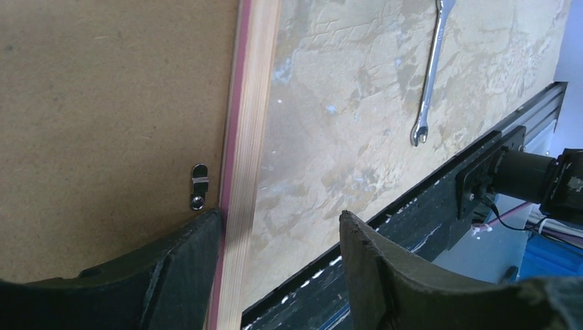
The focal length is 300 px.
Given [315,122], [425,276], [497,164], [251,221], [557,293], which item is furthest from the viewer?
[497,164]

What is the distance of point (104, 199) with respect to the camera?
115 millimetres

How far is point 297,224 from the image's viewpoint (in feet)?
0.668

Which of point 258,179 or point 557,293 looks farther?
point 258,179

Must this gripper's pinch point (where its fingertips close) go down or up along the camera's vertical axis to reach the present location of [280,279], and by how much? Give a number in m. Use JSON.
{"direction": "down", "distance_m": 0.054}

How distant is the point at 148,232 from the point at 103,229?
0.017m

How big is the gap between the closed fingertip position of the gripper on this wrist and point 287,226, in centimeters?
5.2

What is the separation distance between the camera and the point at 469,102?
1.048 feet

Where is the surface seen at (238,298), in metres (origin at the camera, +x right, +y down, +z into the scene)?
(-0.034, 0.079, 0.177)

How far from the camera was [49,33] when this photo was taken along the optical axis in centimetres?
9.3

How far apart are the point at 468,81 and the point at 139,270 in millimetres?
339

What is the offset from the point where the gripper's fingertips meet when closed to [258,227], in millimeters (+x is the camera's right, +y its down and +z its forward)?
(-15, 13, 35)

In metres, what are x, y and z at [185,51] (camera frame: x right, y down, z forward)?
(-0.045, -0.047, 0.119)

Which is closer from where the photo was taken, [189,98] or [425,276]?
[425,276]

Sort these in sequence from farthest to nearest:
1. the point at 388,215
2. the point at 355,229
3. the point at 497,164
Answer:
the point at 497,164, the point at 388,215, the point at 355,229

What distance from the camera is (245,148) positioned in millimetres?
148

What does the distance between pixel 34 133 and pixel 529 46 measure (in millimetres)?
516

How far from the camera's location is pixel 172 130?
12.5 centimetres

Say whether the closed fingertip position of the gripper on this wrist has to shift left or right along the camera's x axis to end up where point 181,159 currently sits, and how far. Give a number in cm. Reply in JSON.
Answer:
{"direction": "left", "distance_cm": 4.3}

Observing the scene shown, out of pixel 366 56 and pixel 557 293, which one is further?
pixel 366 56

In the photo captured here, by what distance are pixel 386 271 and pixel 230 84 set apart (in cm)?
10.3

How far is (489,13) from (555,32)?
0.246 metres

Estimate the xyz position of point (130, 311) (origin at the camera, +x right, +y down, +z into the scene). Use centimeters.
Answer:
(-3.6, 3.1, 6.3)

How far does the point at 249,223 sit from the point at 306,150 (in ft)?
0.193

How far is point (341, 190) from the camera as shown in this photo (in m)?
0.223

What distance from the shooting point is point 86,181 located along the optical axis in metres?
0.109

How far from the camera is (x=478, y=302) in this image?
0.134ft
